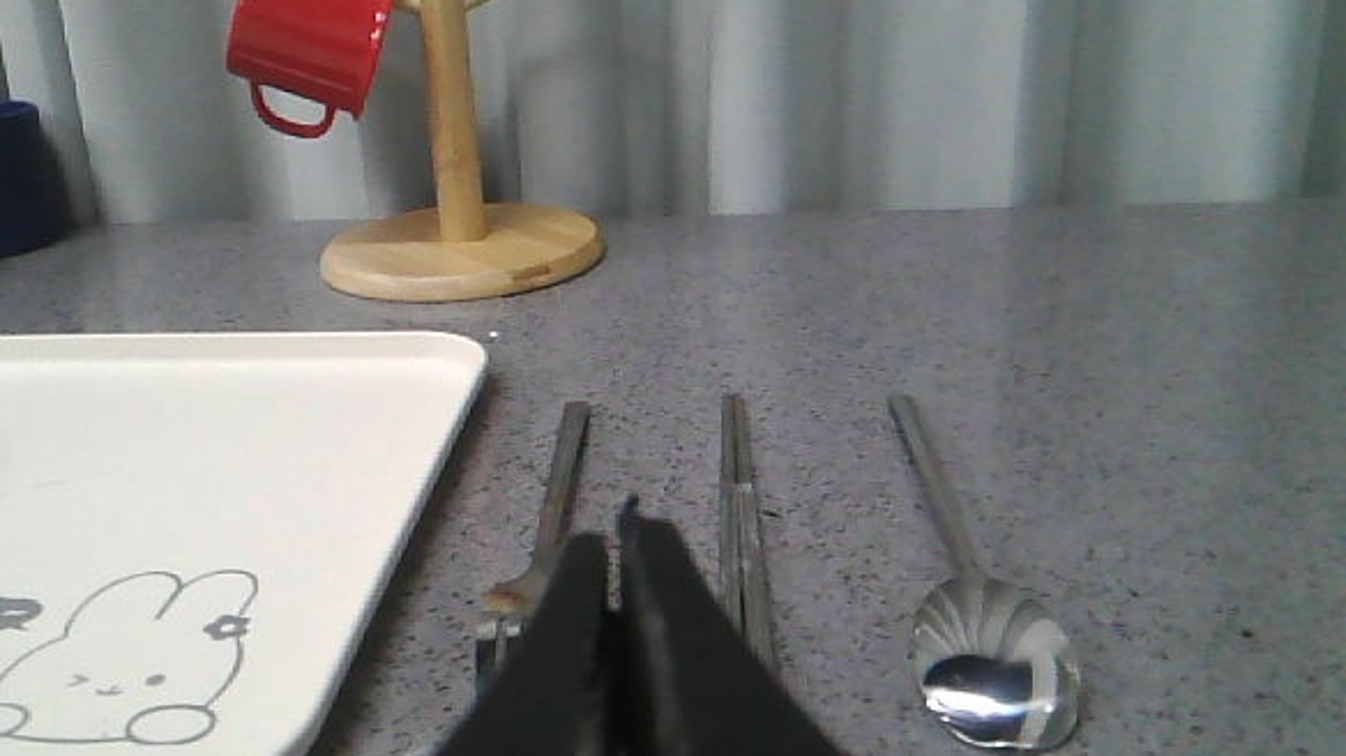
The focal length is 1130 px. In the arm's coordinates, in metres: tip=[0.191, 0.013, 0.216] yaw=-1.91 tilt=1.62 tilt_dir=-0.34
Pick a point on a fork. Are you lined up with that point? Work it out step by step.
Fork: at (512, 598)
Spot straight below the gripper: below the picture
Offset right in the picture ≈ -0.035 m
Offset up in the picture ≈ 0.149 m
Picture right, in the arm's axes = (cos(yaw), sin(yaw)) = (cos(-1.91), sin(-1.91)) = (-0.333, -0.943)
Picture up, in the arm's axes = (-sin(yaw), cos(yaw)) = (0.943, -0.333)
Move = offset right × picture right + offset up × picture up = -0.035 × (-0.333, -0.943) + 0.149 × (0.943, -0.333) = (0.152, -0.017) m
Goal = tip + move = (0.191, 0.013) + (0.152, -0.017) = (0.343, -0.004) m
Length of the move = √(0.152² + (-0.017)²) = 0.153 m
Lined up (within 0.02 m)? 0.153 ≥ 0.02, so no
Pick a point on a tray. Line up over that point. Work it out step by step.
Tray: at (139, 535)
Spot straight below the gripper: below the picture
Offset right in the picture ≈ -0.155 m
Offset up in the picture ≈ 0.207 m
Picture right, in the arm's axes = (cos(yaw), sin(yaw)) = (cos(-1.91), sin(-1.91)) = (-0.333, -0.943)
Picture up, in the arm's axes = (-sin(yaw), cos(yaw)) = (0.943, -0.333)
Move = offset right × picture right + offset up × picture up = -0.155 × (-0.333, -0.943) + 0.207 × (0.943, -0.333) = (0.247, 0.077) m
Goal = tip + move = (0.191, 0.013) + (0.247, 0.077) = (0.438, 0.090) m
Length of the move = √(0.247² + 0.077²) = 0.259 m
Lined up before moving (within 0.02 m)? 0.259 ≥ 0.02, so no
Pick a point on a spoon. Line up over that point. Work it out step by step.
Spoon: at (994, 662)
Spot straight below the gripper: below the picture
Offset right in the picture ≈ 0.078 m
Offset up in the picture ≈ 0.127 m
Picture right, in the arm's axes = (cos(yaw), sin(yaw)) = (cos(-1.91), sin(-1.91)) = (-0.333, -0.943)
Picture up, in the arm's axes = (-sin(yaw), cos(yaw)) = (0.943, -0.333)
Move = offset right × picture right + offset up × picture up = 0.078 × (-0.333, -0.943) + 0.127 × (0.943, -0.333) = (0.094, -0.116) m
Goal = tip + move = (0.191, 0.013) + (0.094, -0.116) = (0.285, -0.103) m
Length of the move = √(0.094² + (-0.116)²) = 0.149 m
Lined up before moving (within 0.02 m)? 0.149 ≥ 0.02, so no
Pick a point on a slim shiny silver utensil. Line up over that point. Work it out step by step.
Slim shiny silver utensil: at (743, 556)
Spot straight below the gripper: below the picture
Offset right in the picture ≈ 0.026 m
Offset up in the picture ≈ 0.184 m
Picture right, in the arm's axes = (cos(yaw), sin(yaw)) = (cos(-1.91), sin(-1.91)) = (-0.333, -0.943)
Picture up, in the arm's axes = (-sin(yaw), cos(yaw)) = (0.943, -0.333)
Move = offset right × picture right + offset up × picture up = 0.026 × (-0.333, -0.943) + 0.184 × (0.943, -0.333) = (0.165, -0.086) m
Goal = tip + move = (0.191, 0.013) + (0.165, -0.086) = (0.356, -0.073) m
Length of the move = √(0.165² + (-0.086)²) = 0.186 m
Lined up before moving (within 0.02 m)? 0.186 ≥ 0.02, so no
